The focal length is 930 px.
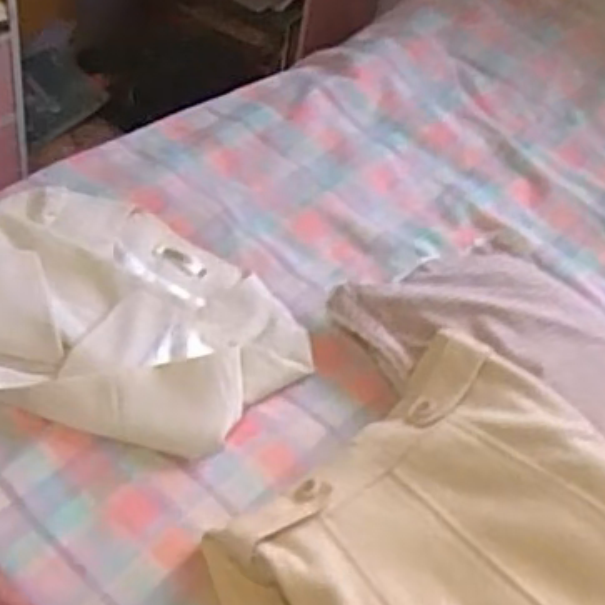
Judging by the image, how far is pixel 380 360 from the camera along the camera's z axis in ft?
3.610

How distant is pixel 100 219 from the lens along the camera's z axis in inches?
47.65

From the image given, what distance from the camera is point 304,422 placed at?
3.485 ft

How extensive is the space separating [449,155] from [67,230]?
605 mm

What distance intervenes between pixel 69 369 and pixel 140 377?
0.260 ft

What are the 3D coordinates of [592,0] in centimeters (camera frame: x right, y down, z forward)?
(52.8, -55.4, 173.0)

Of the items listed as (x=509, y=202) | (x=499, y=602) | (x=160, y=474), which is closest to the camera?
(x=499, y=602)

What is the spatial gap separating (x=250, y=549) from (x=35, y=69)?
1.516 m

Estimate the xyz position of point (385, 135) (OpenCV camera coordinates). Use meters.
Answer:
(0.126, -0.256, 1.432)

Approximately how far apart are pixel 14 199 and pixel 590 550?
2.595 feet

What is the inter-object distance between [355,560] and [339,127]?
28.73 inches

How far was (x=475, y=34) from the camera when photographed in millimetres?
1634

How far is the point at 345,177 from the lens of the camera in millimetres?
1352

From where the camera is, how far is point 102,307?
108.4cm

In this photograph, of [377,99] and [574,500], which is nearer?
[574,500]

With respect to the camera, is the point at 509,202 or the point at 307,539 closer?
the point at 307,539

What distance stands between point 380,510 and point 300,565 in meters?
0.106

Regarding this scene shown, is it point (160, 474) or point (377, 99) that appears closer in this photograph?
point (160, 474)

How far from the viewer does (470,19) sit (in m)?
1.660

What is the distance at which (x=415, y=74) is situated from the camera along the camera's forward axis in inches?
62.38

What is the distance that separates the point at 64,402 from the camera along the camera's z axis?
1.001 metres

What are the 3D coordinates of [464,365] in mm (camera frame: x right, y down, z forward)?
(173, 67, 1037)

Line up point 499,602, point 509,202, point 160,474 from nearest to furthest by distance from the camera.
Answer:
1. point 499,602
2. point 160,474
3. point 509,202
